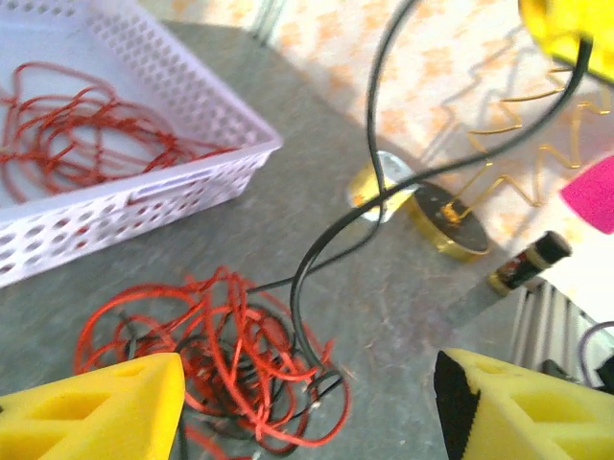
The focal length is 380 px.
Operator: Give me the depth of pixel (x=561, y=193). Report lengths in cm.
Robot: 49.6 centimeters or so.
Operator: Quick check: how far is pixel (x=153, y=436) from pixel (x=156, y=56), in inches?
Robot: About 16.6 inches apart.
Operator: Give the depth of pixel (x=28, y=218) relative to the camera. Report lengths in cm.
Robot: It's about 19.0 centimeters away.
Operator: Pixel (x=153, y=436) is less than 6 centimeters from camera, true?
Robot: no
